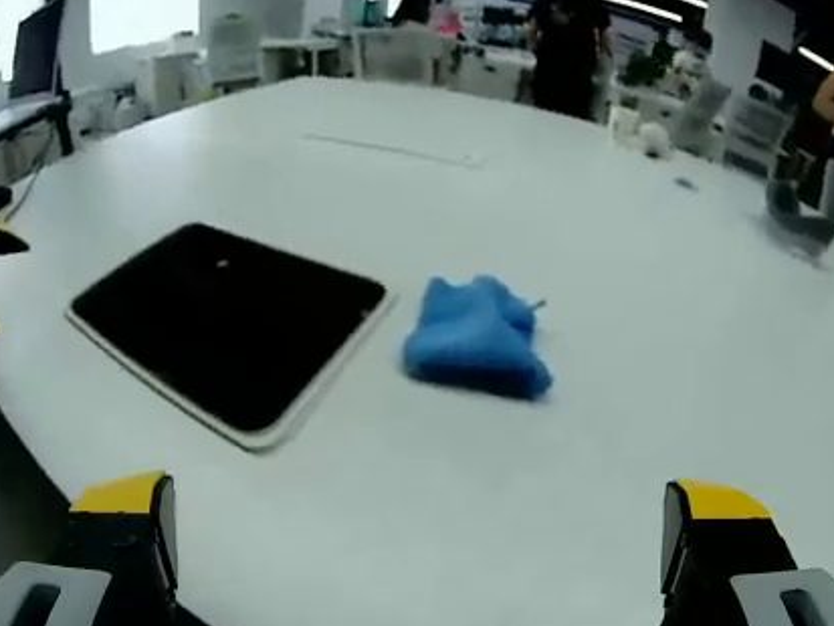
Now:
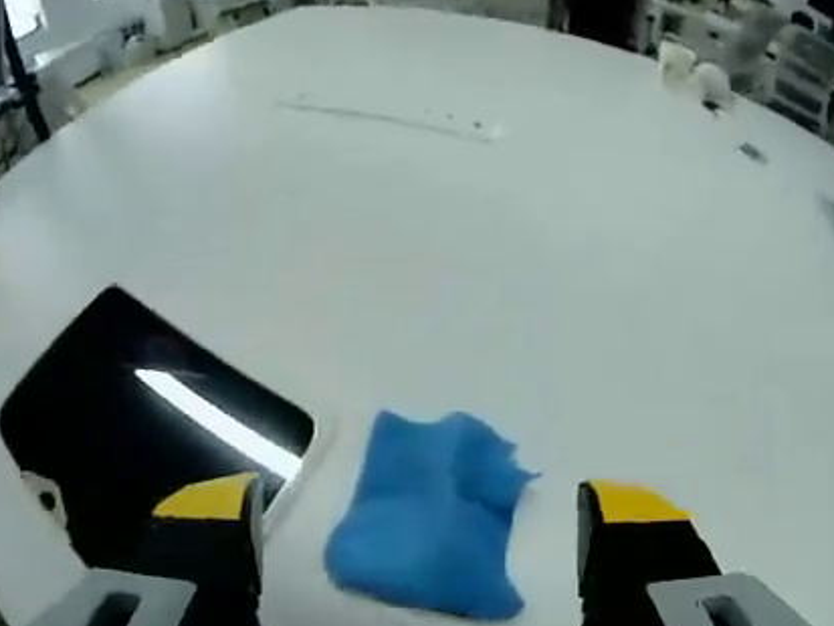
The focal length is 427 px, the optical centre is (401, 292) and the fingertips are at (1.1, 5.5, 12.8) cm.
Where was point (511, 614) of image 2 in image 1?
[548, 382]
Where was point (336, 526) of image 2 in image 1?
[408, 337]
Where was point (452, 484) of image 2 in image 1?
[491, 305]
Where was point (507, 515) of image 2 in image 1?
[528, 335]
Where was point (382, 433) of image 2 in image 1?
[435, 288]
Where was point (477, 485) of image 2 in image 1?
[505, 310]
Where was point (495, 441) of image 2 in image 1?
[511, 296]
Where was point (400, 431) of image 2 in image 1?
[447, 286]
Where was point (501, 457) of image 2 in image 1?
[517, 303]
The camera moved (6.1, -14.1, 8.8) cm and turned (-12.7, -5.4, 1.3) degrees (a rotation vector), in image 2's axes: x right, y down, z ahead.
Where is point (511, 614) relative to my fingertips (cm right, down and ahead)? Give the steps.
In image 1: (548, 382)
Lens distortion: too large to triangulate
Depth ≈ 14.0 cm
Right of the camera ≈ 4.7 cm
Down from the camera ≈ 13.9 cm
From the fingertips = (right, down, depth) - fingertips = (4.7, 13.9, 14.0) - (1.1, 5.5, 12.8) = (3.6, 8.4, 1.2) cm
Is that point where the fingertips would close? no
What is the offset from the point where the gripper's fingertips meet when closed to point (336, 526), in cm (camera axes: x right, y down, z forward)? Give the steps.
In image 1: (408, 337)
Lens distortion: too large to triangulate
Depth ≈ 18.0 cm
Right of the camera ≈ -3.1 cm
Down from the camera ≈ 11.2 cm
From the fingertips = (right, down, depth) - fingertips = (-3.1, 11.2, 18.0) - (1.1, 5.5, 12.8) = (-4.2, 5.7, 5.2) cm
Is that point where the fingertips would close? no
